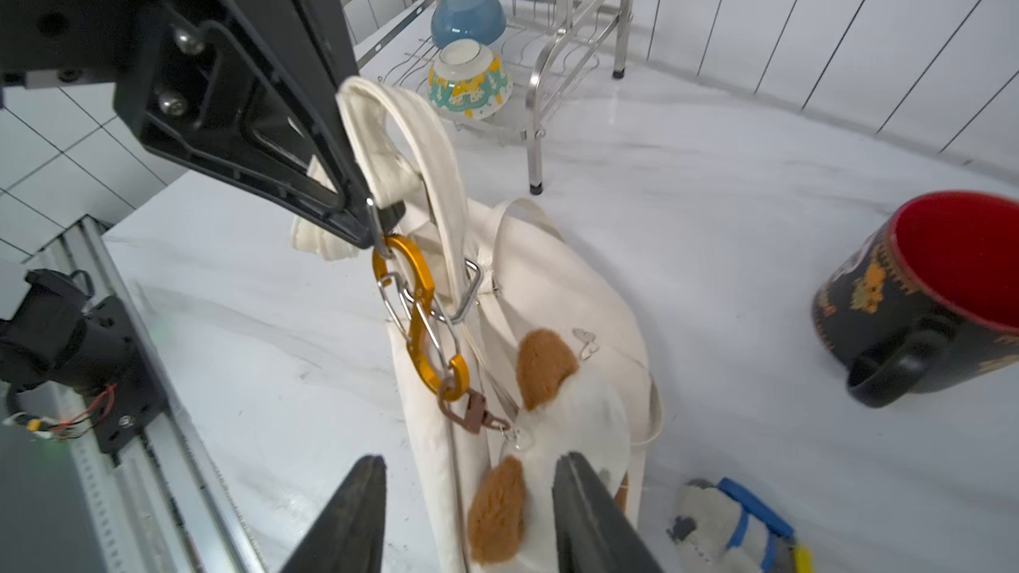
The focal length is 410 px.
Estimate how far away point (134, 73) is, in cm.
11.6
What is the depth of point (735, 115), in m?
0.499
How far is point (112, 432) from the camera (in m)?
0.425
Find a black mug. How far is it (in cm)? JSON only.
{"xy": [947, 249], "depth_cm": 29.9}
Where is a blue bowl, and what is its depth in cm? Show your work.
Pixel: (468, 14)
Edge pixels: (430, 20), (503, 14)
Size in the image = √((503 - 430)² + (20 - 14)²) = 73 px
Actual size ≈ 10.7 cm
Distance = focal length · actual size / size in the image = 410 · 10.7 / 73 = 60.1 cm
